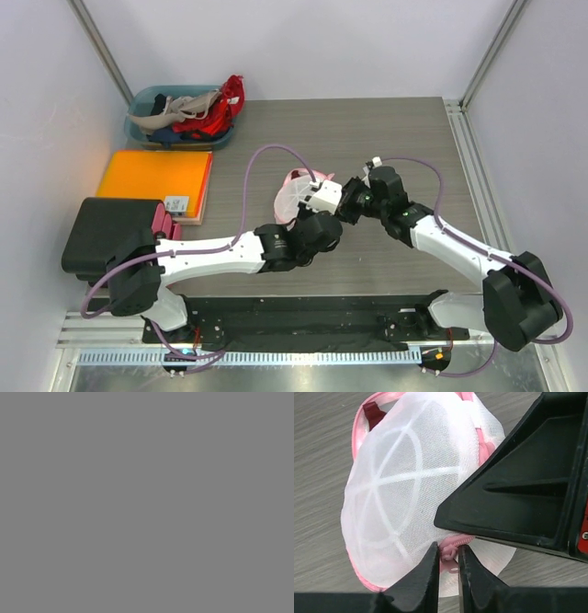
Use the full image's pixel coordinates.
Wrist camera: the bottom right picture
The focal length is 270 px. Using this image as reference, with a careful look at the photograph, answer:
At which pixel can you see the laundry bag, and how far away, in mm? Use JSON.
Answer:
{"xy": [409, 476], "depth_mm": 170}

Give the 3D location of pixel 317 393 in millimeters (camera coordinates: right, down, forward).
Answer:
(-180, -159, 407)

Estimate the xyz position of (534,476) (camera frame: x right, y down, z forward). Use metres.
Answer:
(0.039, -0.011, 0.110)

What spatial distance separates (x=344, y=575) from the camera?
0.319 metres

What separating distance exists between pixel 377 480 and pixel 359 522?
33 mm

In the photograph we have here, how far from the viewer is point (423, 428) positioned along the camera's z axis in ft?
0.569

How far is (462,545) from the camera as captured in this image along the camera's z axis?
14.6 cm

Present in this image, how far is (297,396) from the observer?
16.26 inches

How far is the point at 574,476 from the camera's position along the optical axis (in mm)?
83

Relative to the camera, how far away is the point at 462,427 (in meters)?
0.165

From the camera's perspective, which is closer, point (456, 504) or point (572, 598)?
point (572, 598)

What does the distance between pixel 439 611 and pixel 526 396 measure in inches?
10.90

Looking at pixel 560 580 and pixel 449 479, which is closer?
pixel 449 479

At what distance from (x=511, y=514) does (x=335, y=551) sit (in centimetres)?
27.5

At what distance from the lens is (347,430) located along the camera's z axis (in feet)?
1.236

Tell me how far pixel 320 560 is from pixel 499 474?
0.285 m

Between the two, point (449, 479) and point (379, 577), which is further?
point (379, 577)

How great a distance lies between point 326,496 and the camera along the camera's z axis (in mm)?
355
